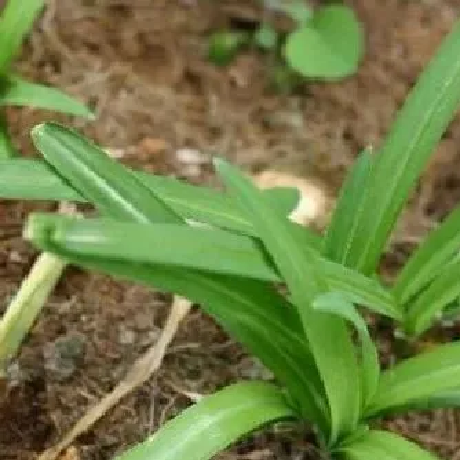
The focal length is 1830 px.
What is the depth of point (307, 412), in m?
0.78
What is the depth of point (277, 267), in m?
0.72
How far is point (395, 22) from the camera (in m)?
1.02
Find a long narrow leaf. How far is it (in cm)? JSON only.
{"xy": [199, 252], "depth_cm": 69.9}
